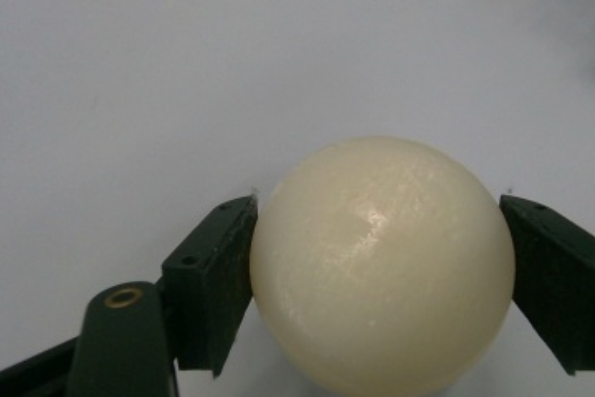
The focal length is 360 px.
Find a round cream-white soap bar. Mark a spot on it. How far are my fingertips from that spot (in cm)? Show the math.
Where the fingertips would meet: at (369, 222), depth ≈ 11.4 cm
Round cream-white soap bar: at (384, 252), depth ≈ 7.5 cm
Ahead = object depth − fingertip depth = 7.5 − 11.4 = -3.9 cm
Right of the fingertips ≈ 0.0 cm
Down from the fingertips ≈ 0.4 cm
Straight-line distance = √(ahead² + right² + down²) = √((-3.9)² + 0.0² + 0.4²) = 3.9 cm
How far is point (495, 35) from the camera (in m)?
0.19
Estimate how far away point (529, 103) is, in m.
0.17
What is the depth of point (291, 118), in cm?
16.8
